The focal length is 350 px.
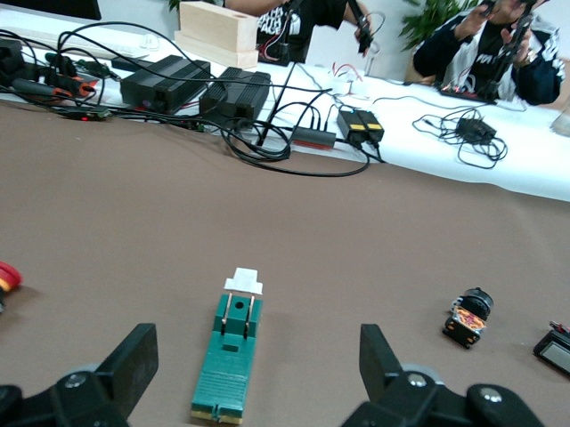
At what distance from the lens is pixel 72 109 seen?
68.1cm

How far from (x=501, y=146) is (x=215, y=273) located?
0.797 m

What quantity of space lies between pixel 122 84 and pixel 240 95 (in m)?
0.255

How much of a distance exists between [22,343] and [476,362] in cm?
46.6

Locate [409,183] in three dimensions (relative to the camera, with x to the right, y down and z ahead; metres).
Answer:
(0.234, -0.065, 0.663)

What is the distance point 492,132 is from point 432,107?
0.820 feet

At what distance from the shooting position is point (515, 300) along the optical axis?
46.0cm

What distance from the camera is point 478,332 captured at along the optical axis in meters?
0.375

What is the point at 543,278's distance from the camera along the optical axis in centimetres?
50.2

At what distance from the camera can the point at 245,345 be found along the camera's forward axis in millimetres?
323

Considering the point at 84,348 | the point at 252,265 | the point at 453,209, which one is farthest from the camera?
the point at 453,209

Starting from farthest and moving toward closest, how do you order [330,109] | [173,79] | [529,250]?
[330,109], [173,79], [529,250]

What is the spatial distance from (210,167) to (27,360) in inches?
15.11

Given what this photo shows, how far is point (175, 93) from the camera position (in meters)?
0.745

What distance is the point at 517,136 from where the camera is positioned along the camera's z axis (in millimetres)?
981

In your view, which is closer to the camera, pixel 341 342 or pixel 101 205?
pixel 341 342

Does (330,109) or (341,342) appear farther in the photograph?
(330,109)

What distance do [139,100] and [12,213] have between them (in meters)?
0.391

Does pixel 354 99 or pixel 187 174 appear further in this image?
pixel 354 99

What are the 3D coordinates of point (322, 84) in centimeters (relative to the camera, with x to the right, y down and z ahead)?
(11.2, -42.2, 108.6)

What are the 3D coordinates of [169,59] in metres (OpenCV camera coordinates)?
(-0.307, -0.413, 0.893)

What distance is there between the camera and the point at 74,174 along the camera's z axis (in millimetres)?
541

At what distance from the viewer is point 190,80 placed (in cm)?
79.1
